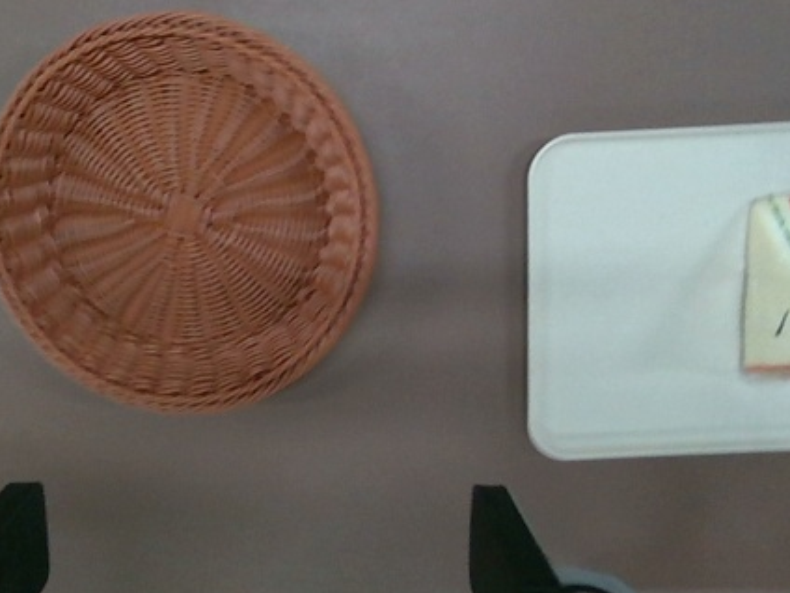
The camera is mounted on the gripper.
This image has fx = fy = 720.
Does the end effector have to travel left to line up with the basket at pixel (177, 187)?
Answer:
yes
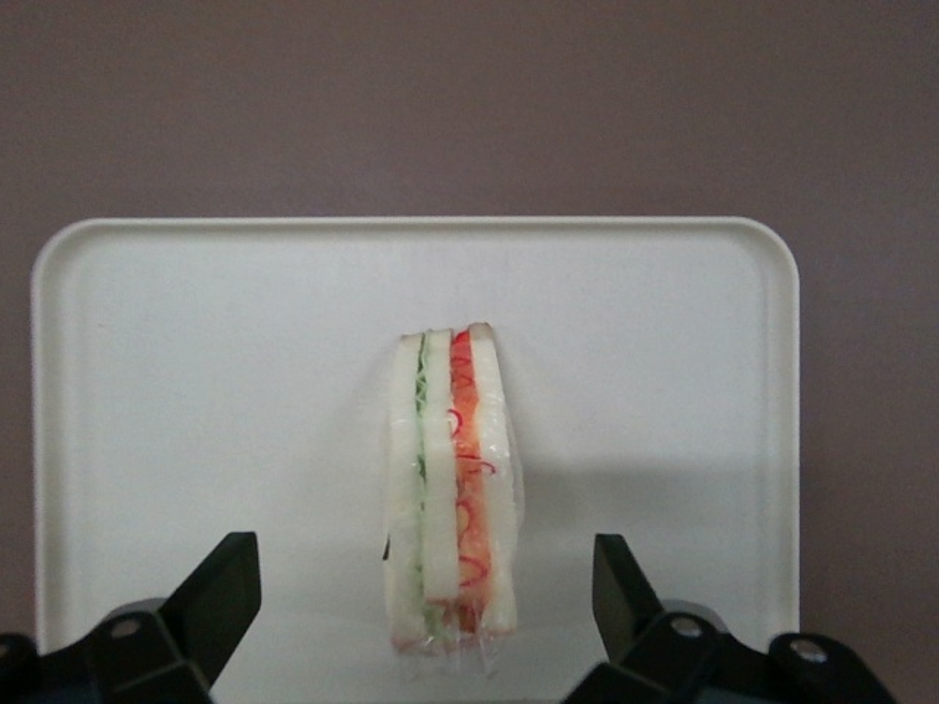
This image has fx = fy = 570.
Does the end effector have to travel left to line up with the tray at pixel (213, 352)?
Answer:
yes
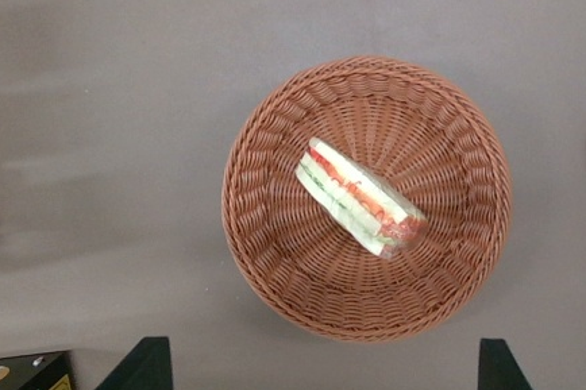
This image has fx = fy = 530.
Does the end effector have to travel left to line up with the basket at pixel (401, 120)?
Answer:
no
